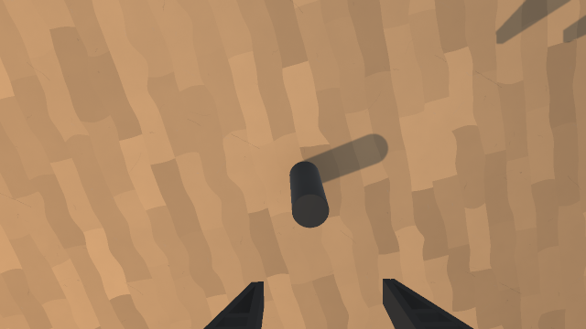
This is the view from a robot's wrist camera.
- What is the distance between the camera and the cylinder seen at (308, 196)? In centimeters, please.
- 29.6 centimeters
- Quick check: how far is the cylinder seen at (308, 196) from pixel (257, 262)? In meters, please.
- 0.138 meters
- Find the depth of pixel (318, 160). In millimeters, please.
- 373 millimeters
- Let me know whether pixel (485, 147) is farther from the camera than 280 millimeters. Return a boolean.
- true
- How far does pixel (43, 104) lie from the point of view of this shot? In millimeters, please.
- 350 millimeters
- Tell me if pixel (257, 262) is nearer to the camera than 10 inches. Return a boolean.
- false
